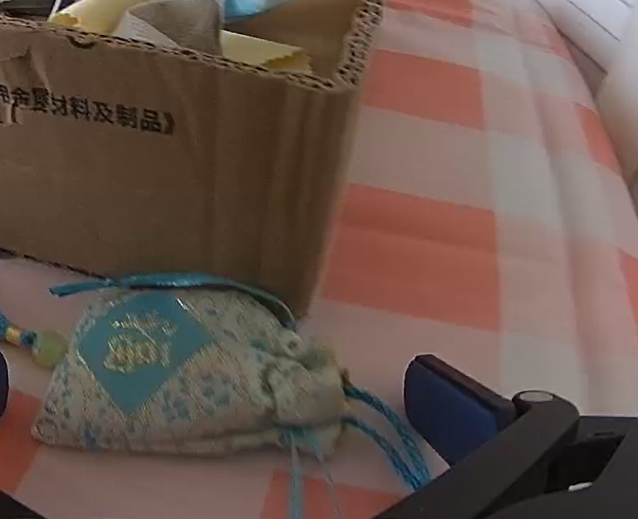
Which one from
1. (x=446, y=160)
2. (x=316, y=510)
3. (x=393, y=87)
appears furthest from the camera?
(x=393, y=87)

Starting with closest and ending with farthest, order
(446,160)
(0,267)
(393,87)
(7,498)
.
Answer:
(7,498)
(0,267)
(446,160)
(393,87)

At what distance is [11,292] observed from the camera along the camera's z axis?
16.6cm

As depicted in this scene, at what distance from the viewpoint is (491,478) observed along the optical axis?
0.236ft

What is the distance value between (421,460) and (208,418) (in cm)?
5.4

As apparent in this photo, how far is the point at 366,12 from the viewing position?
0.16 m

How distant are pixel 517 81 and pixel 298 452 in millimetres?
237

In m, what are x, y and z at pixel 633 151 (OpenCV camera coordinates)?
(0.176, -0.055, 0.308)

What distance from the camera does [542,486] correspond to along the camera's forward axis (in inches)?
3.13

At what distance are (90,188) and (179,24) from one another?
0.07m

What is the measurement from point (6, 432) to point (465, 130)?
212 mm

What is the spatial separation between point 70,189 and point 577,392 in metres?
0.15

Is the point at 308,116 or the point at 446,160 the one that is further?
the point at 446,160

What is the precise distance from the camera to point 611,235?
0.747 ft

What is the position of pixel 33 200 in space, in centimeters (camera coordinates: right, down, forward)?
(-7.5, -1.5, 15.1)

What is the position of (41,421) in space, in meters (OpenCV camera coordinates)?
(-0.065, 0.040, 0.135)

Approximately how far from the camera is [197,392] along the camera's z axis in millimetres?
136

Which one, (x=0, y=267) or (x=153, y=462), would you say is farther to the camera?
(x=0, y=267)

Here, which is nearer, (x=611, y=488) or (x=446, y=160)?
(x=611, y=488)

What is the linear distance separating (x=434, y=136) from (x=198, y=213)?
5.44 inches

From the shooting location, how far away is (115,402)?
0.443 ft

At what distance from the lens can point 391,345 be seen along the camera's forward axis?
6.85 inches

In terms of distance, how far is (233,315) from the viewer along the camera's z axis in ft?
0.49
